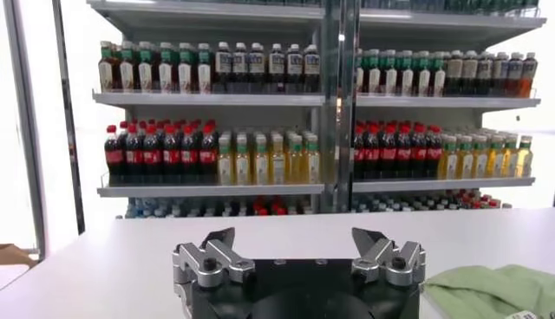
Query: Is distance camera to pixel (414, 32) smaller than 2.3 m? (Y/N)
Result: Y
Query: Quick one: depth of pixel (397, 182)? (in m) A rough figure will do. Tell me briefly.
Result: Maybe 1.2 m.
Query: Tell me the distance from the camera to pixel (41, 304). (in m) A rough figure will do. Tell me briefly.
Result: 0.4 m or so.
Query: Depth estimate for pixel (35, 155), please. (in m) A rough figure will do. Tell me briefly.
Result: Roughly 1.7 m.
Query: Which has the lower depth value, pixel (230, 165) or pixel (59, 150)? Tell me briefly.
Result: That would be pixel (230, 165).
Query: Please report the distance between the lens and pixel (73, 171). (in m) A rough figure will do. Tell me briefly.
Result: I'd say 1.0 m.
